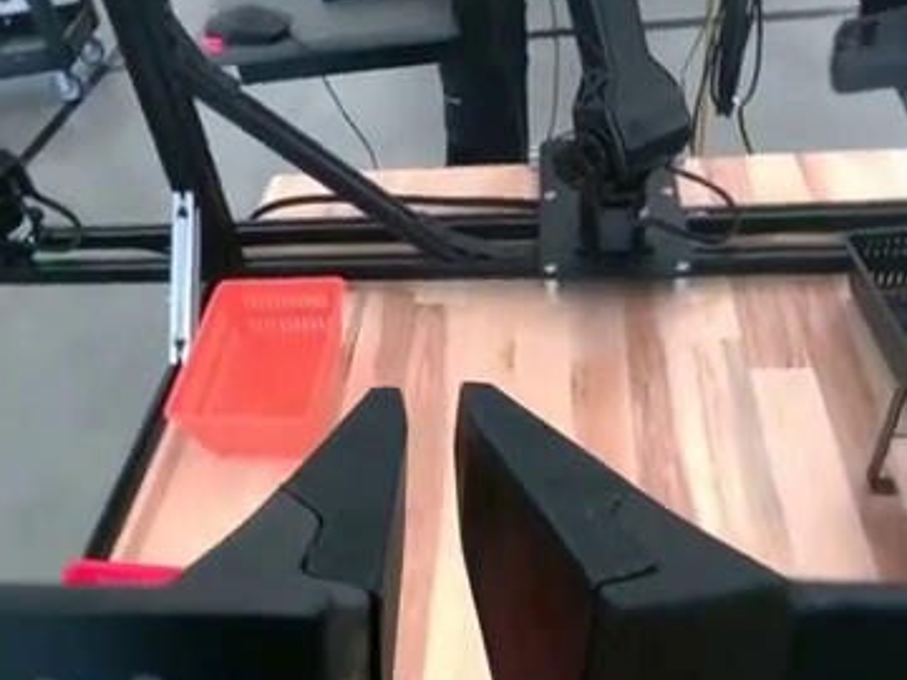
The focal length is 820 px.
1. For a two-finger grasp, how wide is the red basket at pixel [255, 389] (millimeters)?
Side to side, the width of the red basket at pixel [255, 389] is about 126 millimeters.
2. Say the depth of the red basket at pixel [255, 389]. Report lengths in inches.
The range from the camera to the red basket at pixel [255, 389] is 27.4 inches.
